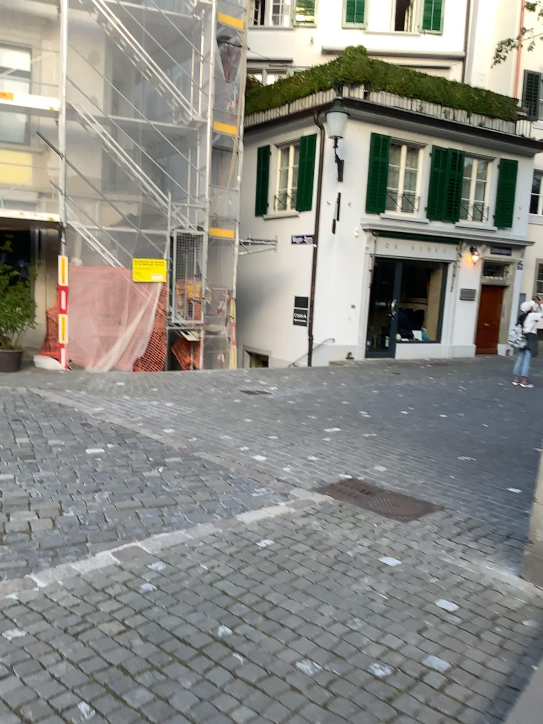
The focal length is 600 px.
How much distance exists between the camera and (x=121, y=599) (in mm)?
3010

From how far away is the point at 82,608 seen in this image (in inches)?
114

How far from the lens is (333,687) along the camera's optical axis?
7.78 ft

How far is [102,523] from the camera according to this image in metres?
3.97

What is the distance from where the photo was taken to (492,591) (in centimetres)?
328

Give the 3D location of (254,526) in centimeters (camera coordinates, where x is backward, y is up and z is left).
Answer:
(-409, -116, 11)

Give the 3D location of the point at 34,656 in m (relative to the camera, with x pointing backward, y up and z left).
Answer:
(-2.48, -1.24, 0.97)

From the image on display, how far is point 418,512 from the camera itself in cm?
443

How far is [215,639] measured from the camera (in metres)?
2.70

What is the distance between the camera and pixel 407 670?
251cm

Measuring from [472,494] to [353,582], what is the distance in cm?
186

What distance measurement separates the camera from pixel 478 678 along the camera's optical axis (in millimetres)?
2475

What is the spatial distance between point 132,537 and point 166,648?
1.25 metres

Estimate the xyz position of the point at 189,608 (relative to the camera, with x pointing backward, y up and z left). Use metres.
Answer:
(-2.96, -1.24, 0.40)
